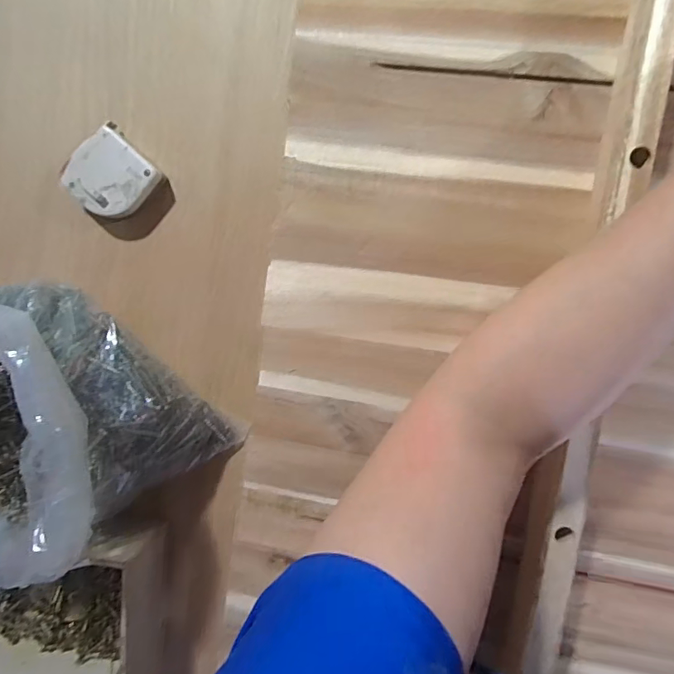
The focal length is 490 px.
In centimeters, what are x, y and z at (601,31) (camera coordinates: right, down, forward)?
(17.8, -20.8, 33.5)

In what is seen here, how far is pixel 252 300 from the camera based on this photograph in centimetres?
39.4

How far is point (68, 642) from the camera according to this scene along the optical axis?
42.5cm

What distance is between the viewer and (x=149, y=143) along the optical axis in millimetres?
394

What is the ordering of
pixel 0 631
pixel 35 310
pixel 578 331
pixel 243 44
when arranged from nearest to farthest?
pixel 578 331
pixel 35 310
pixel 243 44
pixel 0 631

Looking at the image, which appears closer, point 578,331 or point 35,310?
point 578,331

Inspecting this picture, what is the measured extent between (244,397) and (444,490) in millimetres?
215

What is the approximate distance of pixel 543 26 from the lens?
0.338 m

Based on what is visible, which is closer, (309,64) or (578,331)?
(578,331)

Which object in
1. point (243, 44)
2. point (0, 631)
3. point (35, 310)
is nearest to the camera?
point (35, 310)

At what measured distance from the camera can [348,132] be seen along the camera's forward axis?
0.357m

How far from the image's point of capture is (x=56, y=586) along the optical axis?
1.381 feet

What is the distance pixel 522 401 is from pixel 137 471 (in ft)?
0.860

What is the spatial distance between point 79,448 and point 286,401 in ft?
0.481

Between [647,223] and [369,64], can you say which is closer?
[647,223]

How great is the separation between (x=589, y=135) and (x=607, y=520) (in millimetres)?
269

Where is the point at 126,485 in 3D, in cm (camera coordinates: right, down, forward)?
(-15.0, 10.4, 34.7)

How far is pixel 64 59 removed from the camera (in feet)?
1.290

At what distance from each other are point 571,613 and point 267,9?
0.506 metres

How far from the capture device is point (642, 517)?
364mm

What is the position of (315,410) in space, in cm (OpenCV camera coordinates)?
(-1.7, 5.5, 38.0)

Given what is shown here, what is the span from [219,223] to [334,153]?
10.8 cm

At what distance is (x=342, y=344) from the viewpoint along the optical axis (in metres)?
0.373
